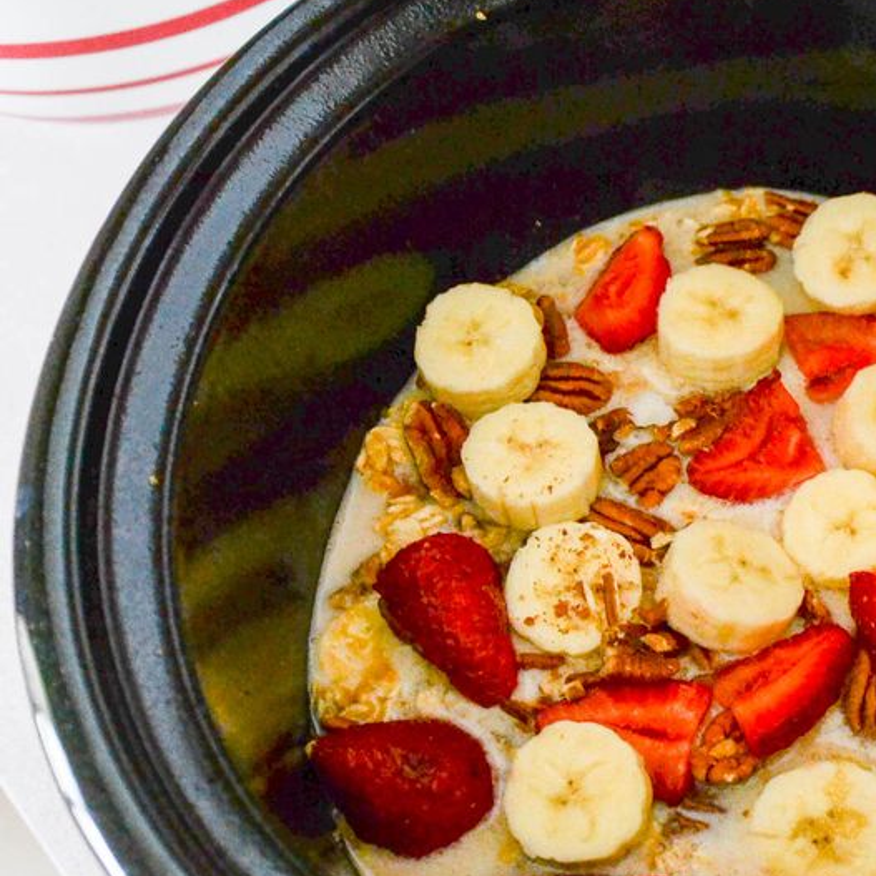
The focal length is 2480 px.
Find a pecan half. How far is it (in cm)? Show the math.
Pixel: (438, 449)
Opposite edges: (424, 403), (451, 504)
Apparent size = √((451 − 424)² + (504 − 403)²) = 105 px
Actual size ≈ 2.3 cm
Depth = focal length × actual size / apparent size = 2480 × 2.3 / 105 = 54.3 cm
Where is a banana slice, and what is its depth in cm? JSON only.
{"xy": [828, 826], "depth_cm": 47.3}
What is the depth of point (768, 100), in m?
0.524
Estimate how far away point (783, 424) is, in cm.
52.8
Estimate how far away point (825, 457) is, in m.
0.532
